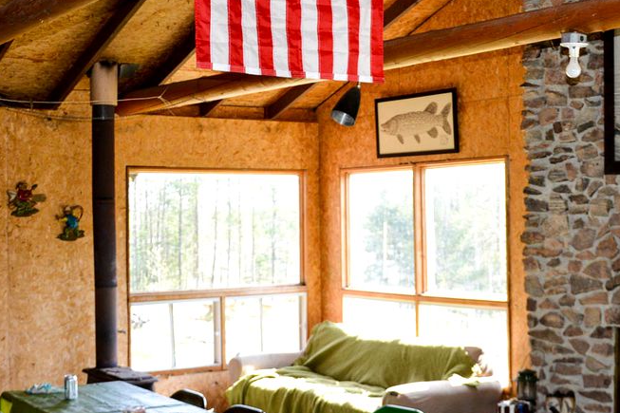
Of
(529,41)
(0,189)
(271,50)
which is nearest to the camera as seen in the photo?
(271,50)

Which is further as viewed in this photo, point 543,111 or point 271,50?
point 543,111

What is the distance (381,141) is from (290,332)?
231 centimetres

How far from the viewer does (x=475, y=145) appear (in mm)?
8248

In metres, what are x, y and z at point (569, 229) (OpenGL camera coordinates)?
(1.88, -0.17, -7.04)

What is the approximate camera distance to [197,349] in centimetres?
982

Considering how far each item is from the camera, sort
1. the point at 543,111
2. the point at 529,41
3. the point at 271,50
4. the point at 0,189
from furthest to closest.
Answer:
the point at 0,189 > the point at 543,111 > the point at 529,41 > the point at 271,50

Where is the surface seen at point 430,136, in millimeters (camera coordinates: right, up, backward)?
(1071, 623, -8689)

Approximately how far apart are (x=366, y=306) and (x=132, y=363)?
7.39 feet

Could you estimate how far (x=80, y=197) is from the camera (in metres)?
9.25

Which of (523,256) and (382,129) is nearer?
(523,256)

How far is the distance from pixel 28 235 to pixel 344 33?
17.1 ft

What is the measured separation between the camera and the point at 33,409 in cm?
609

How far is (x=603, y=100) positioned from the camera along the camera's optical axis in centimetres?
677

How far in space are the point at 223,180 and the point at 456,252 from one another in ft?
8.70

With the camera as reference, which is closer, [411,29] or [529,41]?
[529,41]

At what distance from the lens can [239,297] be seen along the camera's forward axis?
9.99 m

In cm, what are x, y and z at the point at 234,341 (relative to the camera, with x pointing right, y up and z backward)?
(-74, -134, -999)

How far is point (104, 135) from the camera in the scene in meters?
8.41

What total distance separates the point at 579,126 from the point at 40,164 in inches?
190

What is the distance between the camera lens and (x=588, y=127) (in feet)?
22.6

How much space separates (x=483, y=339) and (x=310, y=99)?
129 inches

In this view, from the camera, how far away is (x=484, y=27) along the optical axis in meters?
5.67
